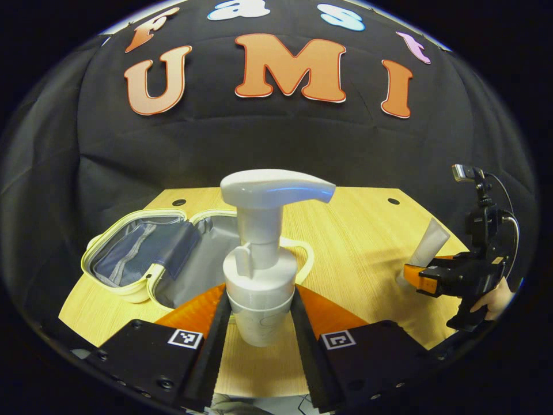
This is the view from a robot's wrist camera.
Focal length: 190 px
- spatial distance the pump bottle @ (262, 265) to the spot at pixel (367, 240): 46.9 centimeters
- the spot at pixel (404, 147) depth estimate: 65.8 centimeters
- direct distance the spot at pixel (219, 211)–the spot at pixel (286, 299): 41.4 centimeters
